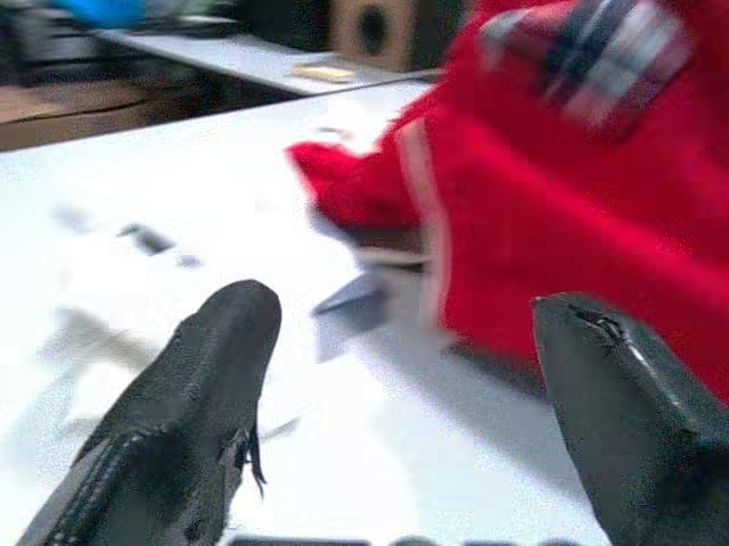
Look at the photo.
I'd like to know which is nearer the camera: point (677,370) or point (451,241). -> Point (677,370).
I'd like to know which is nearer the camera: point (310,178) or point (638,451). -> Point (638,451).
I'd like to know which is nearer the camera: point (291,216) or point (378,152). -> Point (378,152).
